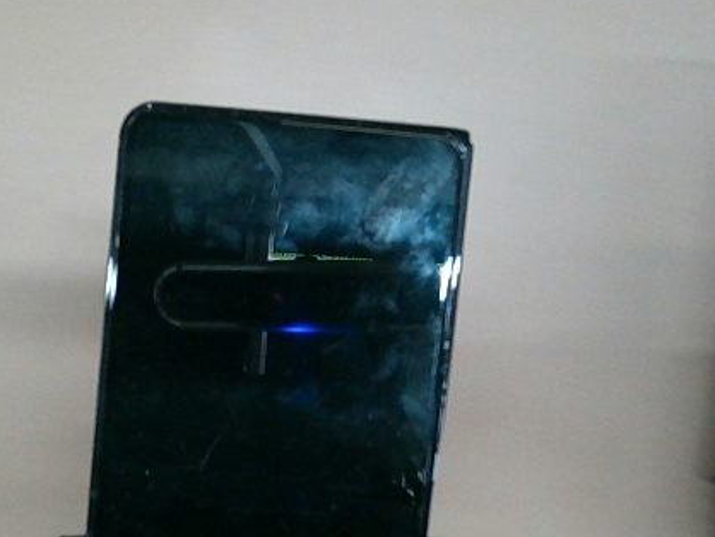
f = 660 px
How far is the spot at pixel (112, 147) from me, looking through this camera? Use millimetres. The distance from the camera to the spot at pixel (112, 147) is 322 mm.
How far away does the spot at pixel (681, 445) sit from the point where this was shot? Use millimetres. The spot at pixel (681, 445) sits 371 mm from the camera.
Is the spot at pixel (122, 536) in front of the spot at pixel (84, 226), as seen from the camera? Return a boolean. true
Could you estimate how far the spot at pixel (230, 324) is from the camera? Use millimetres. The spot at pixel (230, 324) sits 129 mm from the camera.
